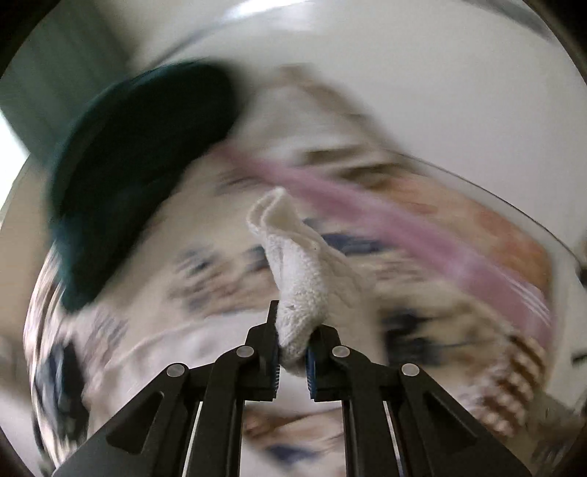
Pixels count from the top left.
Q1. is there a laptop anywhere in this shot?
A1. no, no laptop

Q2. How long would a straight line from the spot at pixel (422, 235) to the dark teal garment at pixel (132, 165) be? (Unit: centimeters) Number only.
A2. 53.9

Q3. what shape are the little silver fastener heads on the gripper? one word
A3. round

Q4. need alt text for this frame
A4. A black gripper pinches a pale piece of fabric above a blurry patterned cloth.

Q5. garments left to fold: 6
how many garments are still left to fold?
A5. 6 garments

